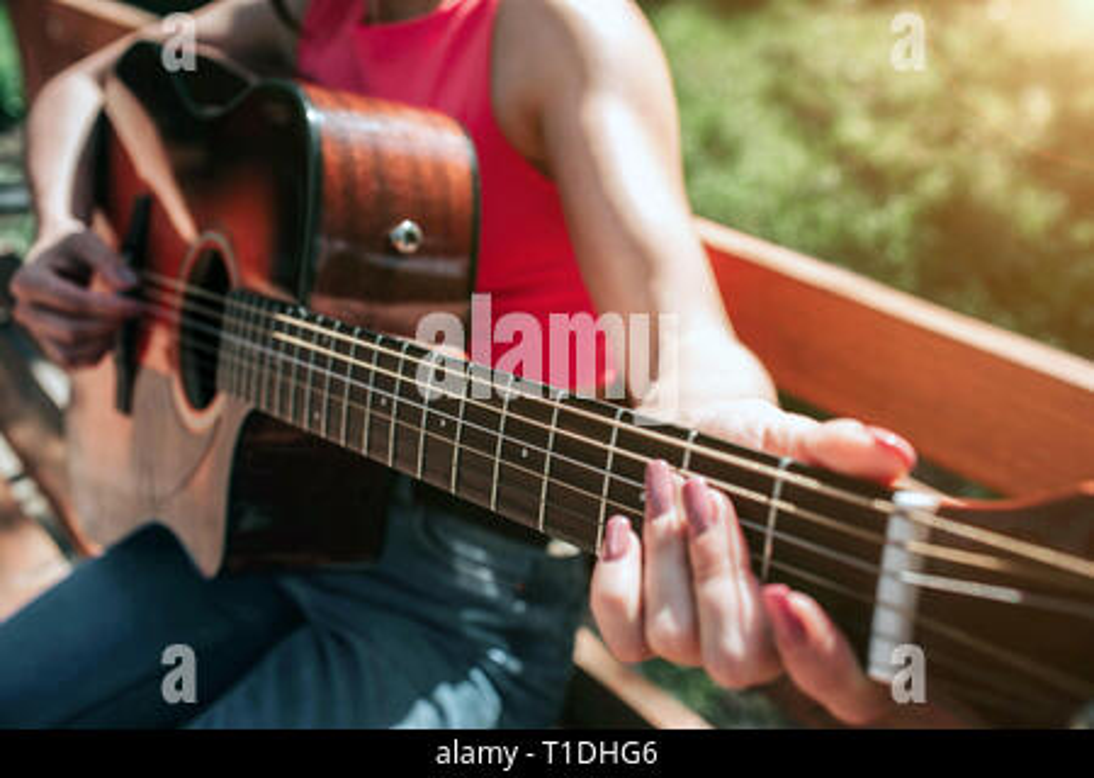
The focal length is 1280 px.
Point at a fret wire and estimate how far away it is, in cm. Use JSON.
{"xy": [608, 477], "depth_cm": 43.4}
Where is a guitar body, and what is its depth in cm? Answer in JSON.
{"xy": [273, 244], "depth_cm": 61.2}
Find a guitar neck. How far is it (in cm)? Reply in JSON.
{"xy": [489, 429], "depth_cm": 47.2}
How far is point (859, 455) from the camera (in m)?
0.383
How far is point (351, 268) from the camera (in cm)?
58.1
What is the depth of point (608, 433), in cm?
43.2
